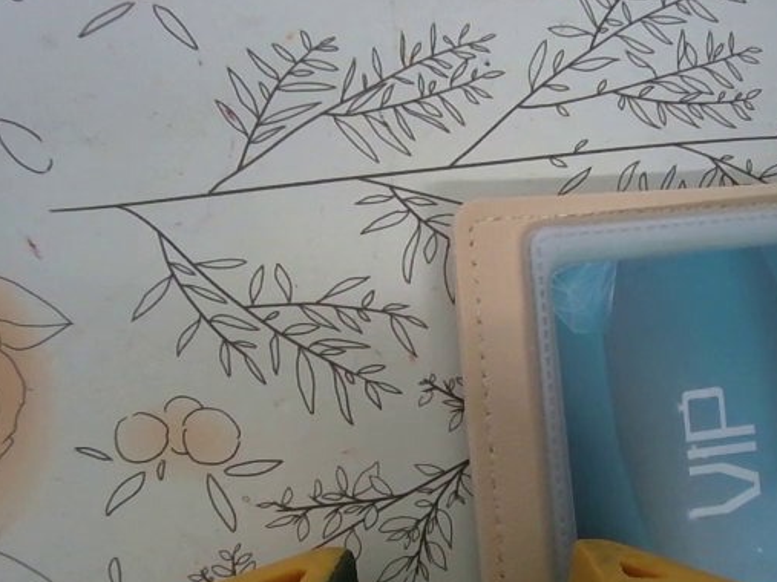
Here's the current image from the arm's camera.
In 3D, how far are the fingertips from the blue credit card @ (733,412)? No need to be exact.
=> 5 cm.
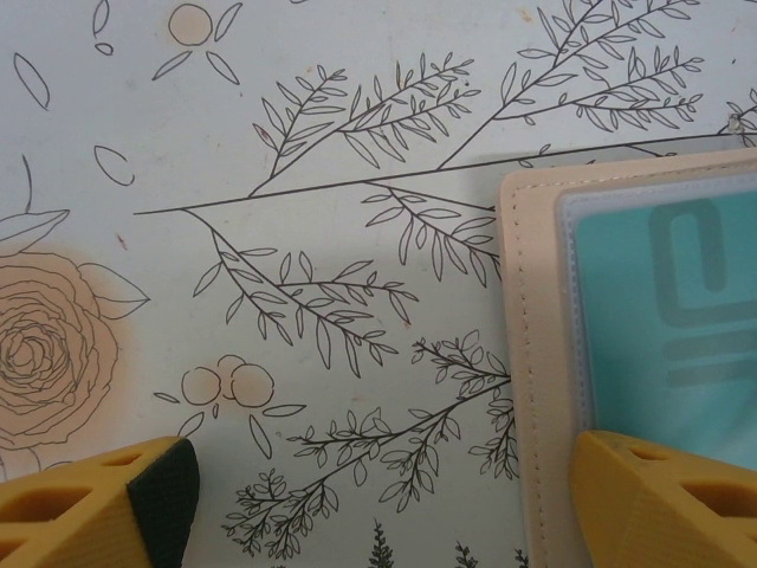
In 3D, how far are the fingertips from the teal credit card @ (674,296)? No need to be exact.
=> 7 cm.
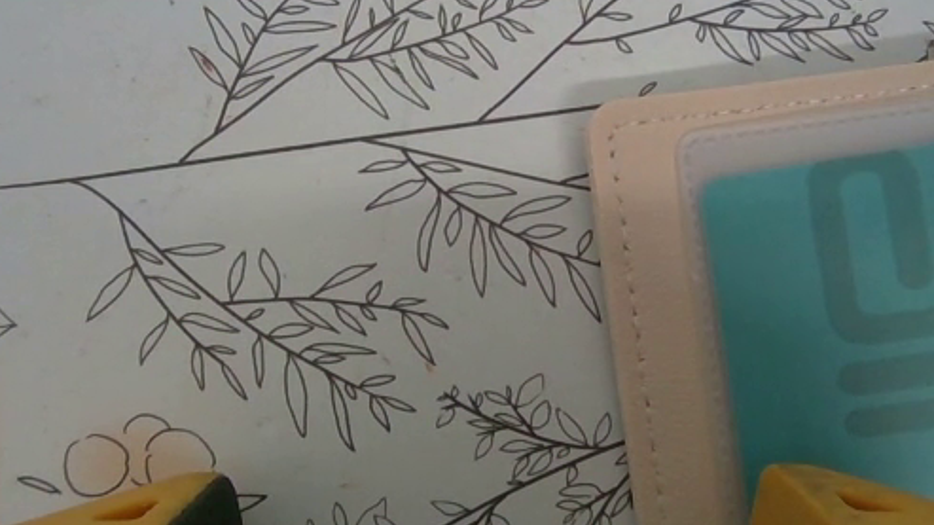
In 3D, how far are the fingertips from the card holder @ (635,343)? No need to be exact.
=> 3 cm.
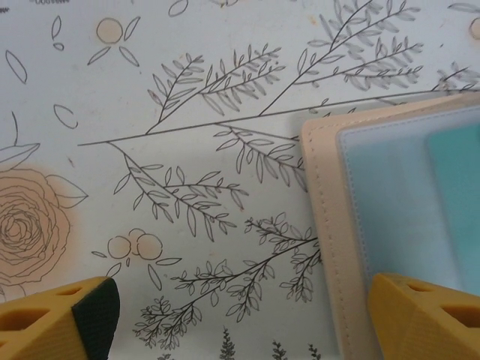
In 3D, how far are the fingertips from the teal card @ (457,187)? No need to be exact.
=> 8 cm.
